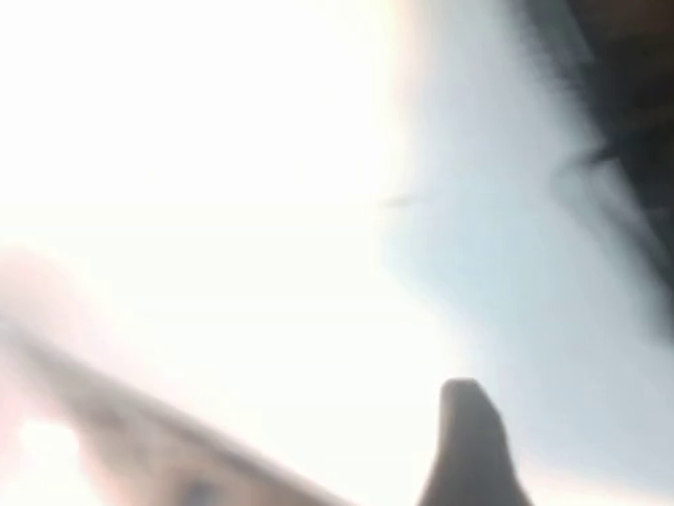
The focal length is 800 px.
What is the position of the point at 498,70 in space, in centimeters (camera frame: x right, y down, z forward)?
(5.8, -6.6, 29.5)

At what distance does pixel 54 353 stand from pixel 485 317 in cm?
20.8

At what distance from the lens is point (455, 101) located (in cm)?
30.1

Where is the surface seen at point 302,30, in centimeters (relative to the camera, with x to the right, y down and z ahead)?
(-1.3, -8.6, 31.9)

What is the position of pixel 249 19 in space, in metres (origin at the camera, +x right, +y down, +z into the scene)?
(-0.035, -0.093, 0.326)

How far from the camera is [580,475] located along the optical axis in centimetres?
30.2

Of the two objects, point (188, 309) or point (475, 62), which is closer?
point (475, 62)

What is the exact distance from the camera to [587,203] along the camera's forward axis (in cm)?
28.8

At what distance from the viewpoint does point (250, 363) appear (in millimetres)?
348

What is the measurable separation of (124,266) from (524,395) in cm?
18.3

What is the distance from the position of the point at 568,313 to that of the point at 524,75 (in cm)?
8.7

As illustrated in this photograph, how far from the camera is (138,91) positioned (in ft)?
1.141

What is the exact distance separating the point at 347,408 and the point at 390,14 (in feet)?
0.516

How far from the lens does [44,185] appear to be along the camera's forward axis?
37.2 centimetres

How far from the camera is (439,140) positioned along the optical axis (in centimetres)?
30.5

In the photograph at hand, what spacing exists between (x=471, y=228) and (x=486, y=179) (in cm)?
1.9

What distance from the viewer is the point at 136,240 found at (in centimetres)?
36.0

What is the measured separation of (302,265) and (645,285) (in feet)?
0.431

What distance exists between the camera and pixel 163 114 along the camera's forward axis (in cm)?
34.5
